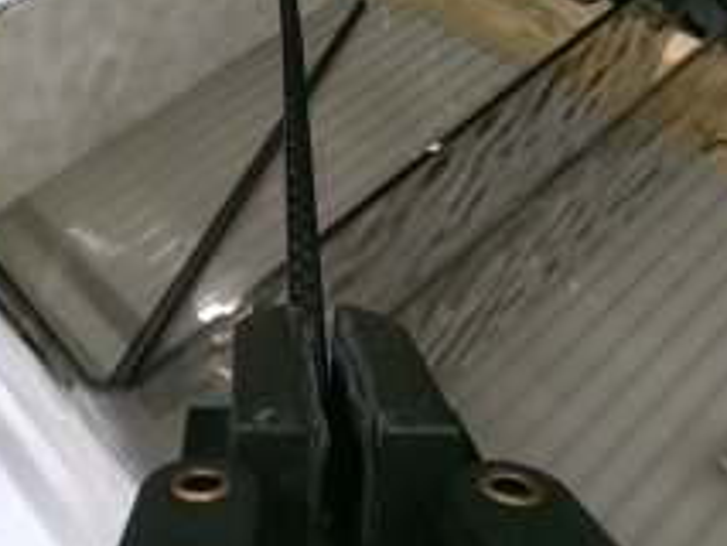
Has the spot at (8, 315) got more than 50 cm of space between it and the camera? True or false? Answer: False
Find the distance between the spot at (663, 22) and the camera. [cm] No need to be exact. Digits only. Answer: 29
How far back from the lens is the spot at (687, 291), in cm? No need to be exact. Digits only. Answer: 27
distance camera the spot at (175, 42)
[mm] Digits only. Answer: 316
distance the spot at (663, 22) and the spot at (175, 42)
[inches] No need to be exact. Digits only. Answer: 7
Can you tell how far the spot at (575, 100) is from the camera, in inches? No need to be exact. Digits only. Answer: 11
